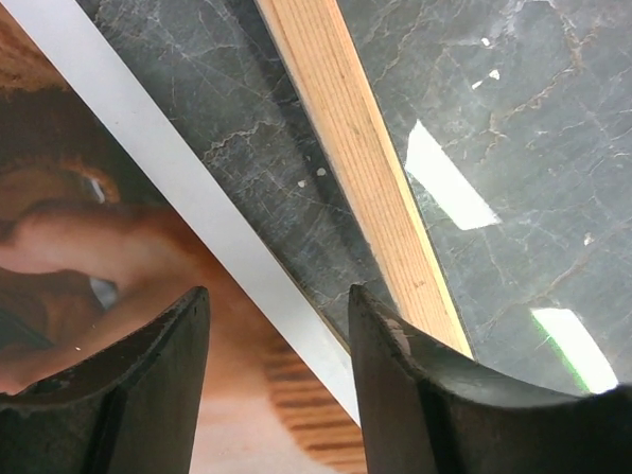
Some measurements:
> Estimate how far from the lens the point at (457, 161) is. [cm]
15.5
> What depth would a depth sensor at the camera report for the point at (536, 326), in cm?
18.9
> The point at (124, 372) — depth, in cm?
7.8
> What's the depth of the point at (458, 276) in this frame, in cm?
17.3
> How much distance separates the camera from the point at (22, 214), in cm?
13.8
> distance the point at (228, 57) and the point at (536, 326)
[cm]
15.4
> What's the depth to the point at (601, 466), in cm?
3.7
